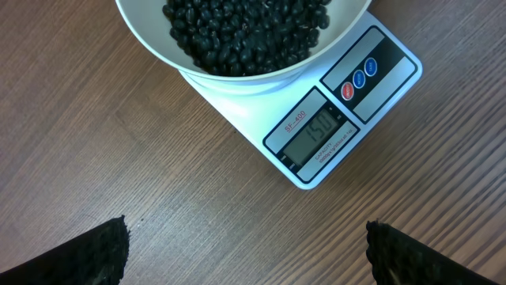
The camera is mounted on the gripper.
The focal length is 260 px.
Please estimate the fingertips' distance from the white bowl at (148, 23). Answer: 16.1 centimetres
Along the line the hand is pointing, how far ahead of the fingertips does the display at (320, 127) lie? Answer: 13.5 centimetres
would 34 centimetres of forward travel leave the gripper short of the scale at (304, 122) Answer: No
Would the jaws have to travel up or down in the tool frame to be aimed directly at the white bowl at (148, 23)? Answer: Up
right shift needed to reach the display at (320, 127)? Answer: Yes
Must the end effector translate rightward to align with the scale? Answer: Yes
